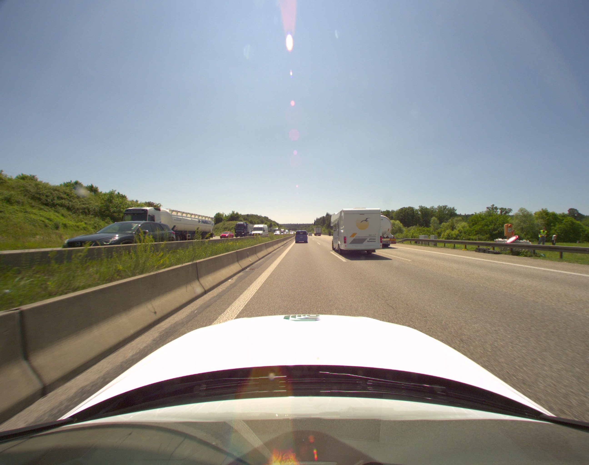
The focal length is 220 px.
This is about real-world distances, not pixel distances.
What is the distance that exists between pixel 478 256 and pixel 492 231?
55761 millimetres

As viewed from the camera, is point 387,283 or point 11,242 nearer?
point 387,283

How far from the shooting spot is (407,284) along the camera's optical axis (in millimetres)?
6235

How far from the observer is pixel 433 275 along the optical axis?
24.4 feet

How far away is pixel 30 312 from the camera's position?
87.5 inches

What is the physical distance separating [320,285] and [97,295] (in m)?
4.68

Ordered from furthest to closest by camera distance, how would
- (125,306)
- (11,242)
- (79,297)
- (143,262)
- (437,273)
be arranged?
(11,242) → (437,273) → (143,262) → (125,306) → (79,297)

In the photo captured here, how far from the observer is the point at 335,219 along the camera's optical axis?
54.4 ft

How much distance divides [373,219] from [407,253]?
14.4 feet

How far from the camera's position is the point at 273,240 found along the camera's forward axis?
66.6 ft

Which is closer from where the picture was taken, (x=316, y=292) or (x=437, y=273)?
(x=316, y=292)

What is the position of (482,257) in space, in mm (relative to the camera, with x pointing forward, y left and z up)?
(12186, -10181, -1445)

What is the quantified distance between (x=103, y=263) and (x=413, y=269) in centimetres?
937

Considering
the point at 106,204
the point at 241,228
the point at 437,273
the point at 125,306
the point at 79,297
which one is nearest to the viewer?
the point at 79,297

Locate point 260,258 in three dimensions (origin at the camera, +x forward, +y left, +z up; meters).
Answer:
(13.14, 2.24, -1.61)

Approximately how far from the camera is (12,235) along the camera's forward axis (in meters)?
19.1

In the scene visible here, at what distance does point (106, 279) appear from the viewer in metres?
3.32

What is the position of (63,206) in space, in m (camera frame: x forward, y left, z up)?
(28.27, 30.12, 3.08)

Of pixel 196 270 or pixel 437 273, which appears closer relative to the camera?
pixel 196 270

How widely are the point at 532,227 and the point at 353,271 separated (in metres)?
69.3

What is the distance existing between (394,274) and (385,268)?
1.33m

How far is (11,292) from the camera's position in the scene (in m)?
2.55

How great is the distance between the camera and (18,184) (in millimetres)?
26328
